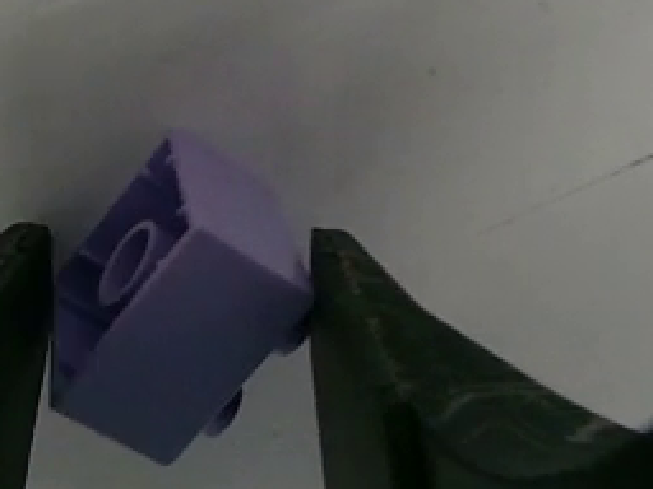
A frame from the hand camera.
For a person standing where the camera is and facing the same way, which hand, left or right, is farther from the tilted lavender lego @ [182, 345]?
Answer: Right
Sliding the tilted lavender lego @ [182, 345] straight sideways out of the frame, which way is the longer trip, left or right?
Answer: Right
